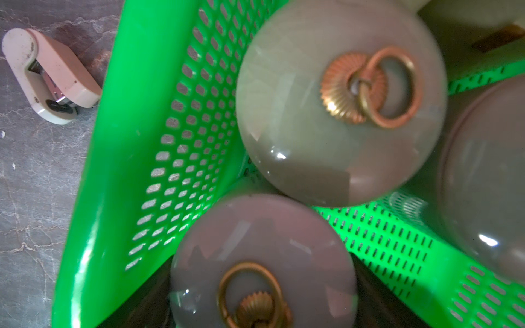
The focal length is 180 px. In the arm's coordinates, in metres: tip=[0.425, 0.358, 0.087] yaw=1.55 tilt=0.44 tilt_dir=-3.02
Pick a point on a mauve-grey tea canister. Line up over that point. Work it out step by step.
Mauve-grey tea canister: at (261, 241)
Where the gripper would land: (260, 266)
Error right in the image ≈ 0.001 m
Error up in the image ≈ 0.025 m
Image right, in the arm's axes = (cos(yaw), sin(yaw)) = (cos(1.55), sin(1.55)) = (0.021, 1.000)
Image up, in the arm's axes = (-sin(yaw), cos(yaw)) = (-1.000, 0.021)
Move = error right × image right + error up × image up = 0.001 × (0.021, 1.000) + 0.025 × (-1.000, 0.021) = (-0.025, 0.002) m
Goal = tip + move = (0.425, 0.358) + (-0.025, 0.002) = (0.400, 0.360) m
Distance to move = √((-0.025)² + 0.002²) = 0.025 m
Lined up before moving (within 0.02 m)? 0.025 ≥ 0.02, so no
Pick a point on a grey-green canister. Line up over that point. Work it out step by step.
Grey-green canister: at (326, 113)
Where the gripper would land: (260, 266)
Error right in the image ≈ 0.026 m
Error up in the image ≈ 0.069 m
Image right, in the arm's axes = (cos(yaw), sin(yaw)) = (cos(1.55), sin(1.55)) = (0.021, 1.000)
Image up, in the arm's axes = (-sin(yaw), cos(yaw)) = (-1.000, 0.021)
Move = error right × image right + error up × image up = 0.026 × (0.021, 1.000) + 0.069 × (-1.000, 0.021) = (-0.068, 0.027) m
Goal = tip + move = (0.425, 0.358) + (-0.068, 0.027) = (0.357, 0.385) m
Distance to move = √((-0.068)² + 0.027²) = 0.073 m
Lined up before moving (within 0.02 m)? 0.073 ≥ 0.02, so no
